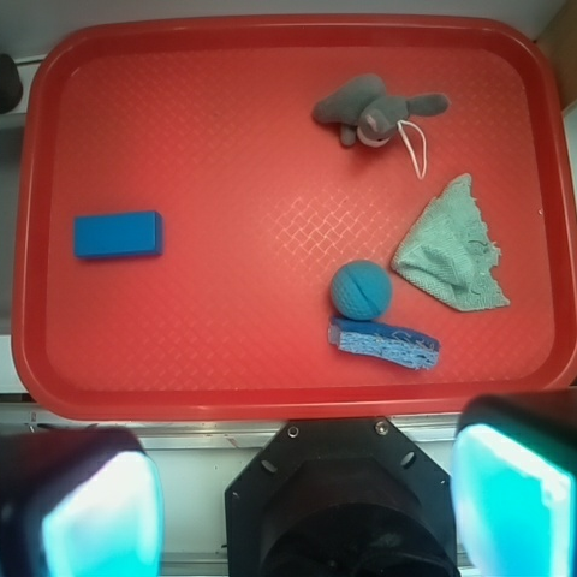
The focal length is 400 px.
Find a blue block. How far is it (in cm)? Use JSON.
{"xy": [119, 235], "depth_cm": 27.2}
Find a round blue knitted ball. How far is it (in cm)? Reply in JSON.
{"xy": [361, 290], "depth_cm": 25.0}
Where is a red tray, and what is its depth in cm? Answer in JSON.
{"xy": [245, 144], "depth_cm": 29.2}
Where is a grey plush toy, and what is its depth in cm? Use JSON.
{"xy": [370, 111], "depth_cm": 25.6}
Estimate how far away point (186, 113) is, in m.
0.293
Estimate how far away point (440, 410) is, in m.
0.267
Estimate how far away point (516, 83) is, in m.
0.298
